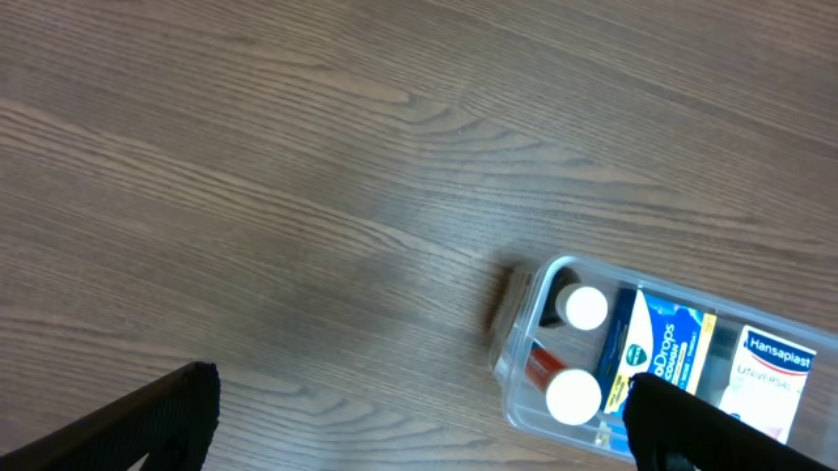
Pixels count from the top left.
The distance of the container at column 574, row 344 from the white cap at column 571, row 394 is about six inches.
Between the white cap at column 571, row 394 and the container at column 574, row 344, the one more in the foreground is the white cap.
